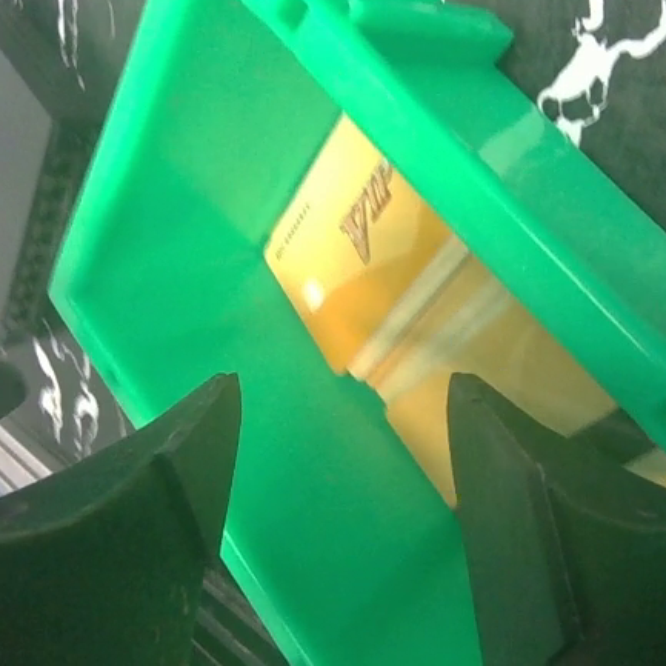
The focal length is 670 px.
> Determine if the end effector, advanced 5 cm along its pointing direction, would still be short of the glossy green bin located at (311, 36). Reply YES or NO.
NO.
